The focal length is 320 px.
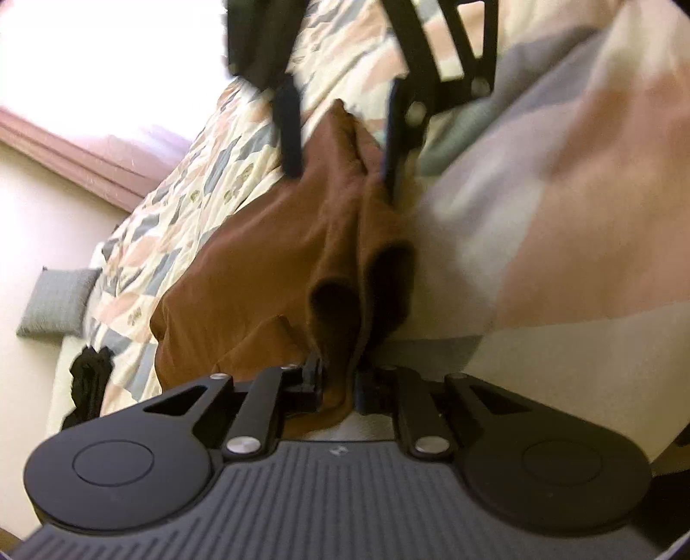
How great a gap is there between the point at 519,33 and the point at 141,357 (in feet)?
2.580

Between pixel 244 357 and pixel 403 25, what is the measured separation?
211 millimetres

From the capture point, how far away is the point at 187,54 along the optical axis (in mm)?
1409

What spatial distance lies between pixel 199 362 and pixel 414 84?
0.290 meters

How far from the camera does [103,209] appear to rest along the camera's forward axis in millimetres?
1824

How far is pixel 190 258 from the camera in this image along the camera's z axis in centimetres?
59.4

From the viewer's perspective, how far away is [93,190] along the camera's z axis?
1711 mm

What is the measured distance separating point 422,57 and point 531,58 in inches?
6.27

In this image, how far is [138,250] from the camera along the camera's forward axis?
973 mm

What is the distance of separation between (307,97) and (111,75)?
1.838m

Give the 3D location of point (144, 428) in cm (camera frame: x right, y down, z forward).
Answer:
(-4.7, 3.7, 6.0)

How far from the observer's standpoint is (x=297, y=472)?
5.4 cm

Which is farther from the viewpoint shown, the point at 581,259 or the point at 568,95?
the point at 568,95

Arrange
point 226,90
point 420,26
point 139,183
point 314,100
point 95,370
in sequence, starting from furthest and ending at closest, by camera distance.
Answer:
point 139,183, point 226,90, point 95,370, point 314,100, point 420,26

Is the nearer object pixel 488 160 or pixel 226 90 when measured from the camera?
pixel 488 160

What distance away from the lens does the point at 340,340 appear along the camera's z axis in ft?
0.433

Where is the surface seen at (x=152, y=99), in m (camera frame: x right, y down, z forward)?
(-1.155, -1.081, 1.519)

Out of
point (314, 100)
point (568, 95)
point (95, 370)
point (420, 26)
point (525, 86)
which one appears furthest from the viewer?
point (95, 370)

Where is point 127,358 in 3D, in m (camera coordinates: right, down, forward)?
(-0.493, 0.194, 0.615)

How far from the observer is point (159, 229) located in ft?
3.179

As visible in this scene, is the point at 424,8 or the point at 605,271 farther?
the point at 424,8

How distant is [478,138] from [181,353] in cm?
33.5

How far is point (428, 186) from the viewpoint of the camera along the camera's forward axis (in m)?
0.192
